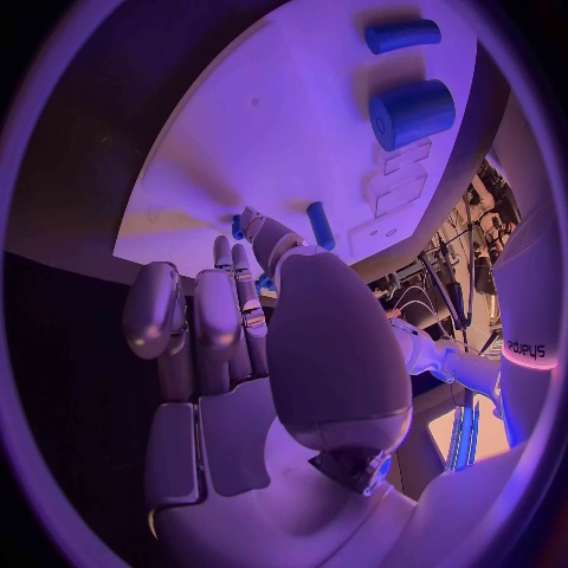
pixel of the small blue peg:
(321,224)
